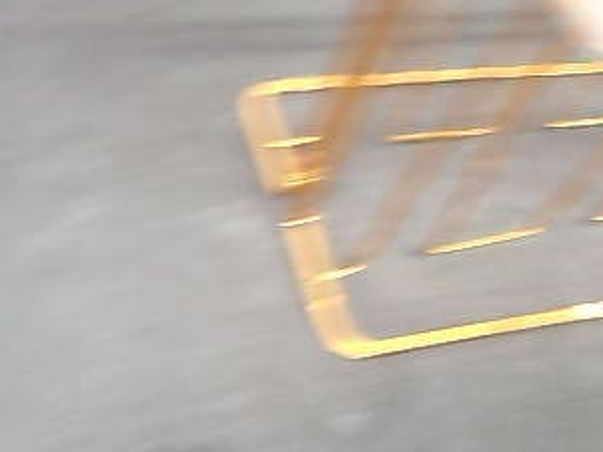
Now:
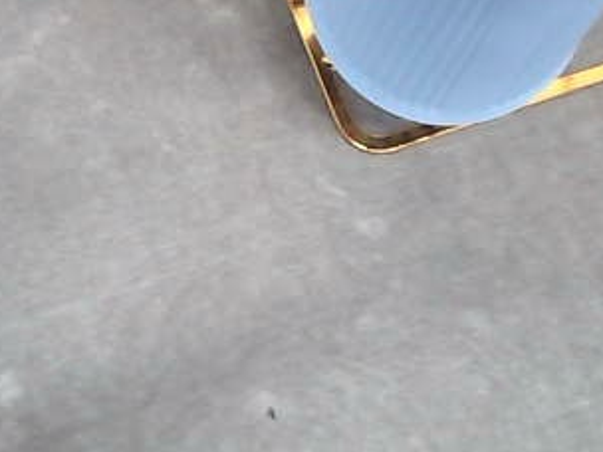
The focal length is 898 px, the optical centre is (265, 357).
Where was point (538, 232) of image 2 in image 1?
[490, 446]
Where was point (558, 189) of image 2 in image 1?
[507, 411]
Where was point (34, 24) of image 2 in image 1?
[65, 211]
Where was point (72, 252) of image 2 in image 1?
[74, 411]
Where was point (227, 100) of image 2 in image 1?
[228, 297]
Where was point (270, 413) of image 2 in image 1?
out of view
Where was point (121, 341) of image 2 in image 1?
out of view
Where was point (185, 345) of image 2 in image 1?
out of view
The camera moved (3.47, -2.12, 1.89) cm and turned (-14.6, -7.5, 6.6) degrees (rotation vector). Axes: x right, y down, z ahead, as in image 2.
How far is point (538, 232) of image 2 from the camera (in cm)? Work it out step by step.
In image 1: (490, 446)
Lens distortion: small
With the camera's turn undone = (490, 446) rotated by (14.6, 7.5, -6.6) degrees = (619, 180)
Shift in x = 619 − 538 = 81 px
Pixels from centre = 619 − 265 = 354 px
Depth = (focal length × move right − pixels from centre × move ahead) / shift = (898 × 3.47 − 354 × 1.89) / 81 = (3116.06 − 669.06) / 81 = 2447 / 81 = 30.2 cm
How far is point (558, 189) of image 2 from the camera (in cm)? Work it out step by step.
In image 1: (507, 411)
Lens distortion: small
With the camera's turn undone = (507, 411) rotated by (14.6, 7.5, -6.6) degrees = (637, 139)
Shift in x = 637 − 558 = 79 px
Pixels from centre = 637 − 265 = 372 px
Depth = (focal length × move right − pixels from centre × move ahead) / shift = (898 × 3.47 − 372 × 1.89) / 79 = (3116.06 − 703.08) / 79 = 2412.98 / 79 = 30.5 cm
